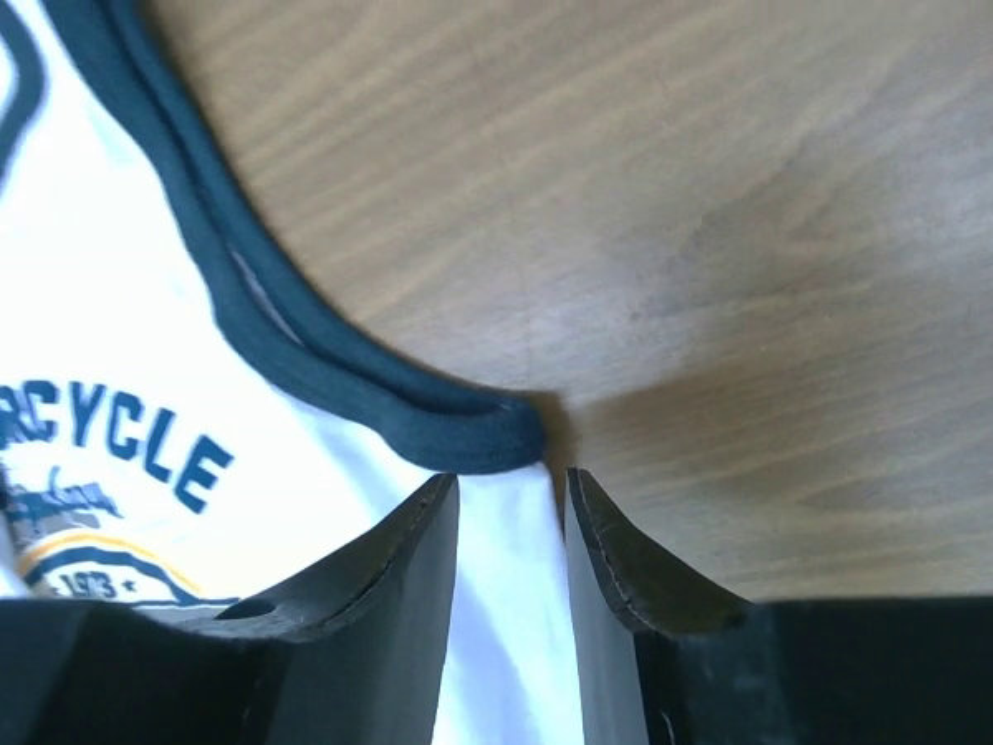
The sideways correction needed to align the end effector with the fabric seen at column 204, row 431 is 11 centimetres to the left.
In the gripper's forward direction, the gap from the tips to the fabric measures 6 centimetres.
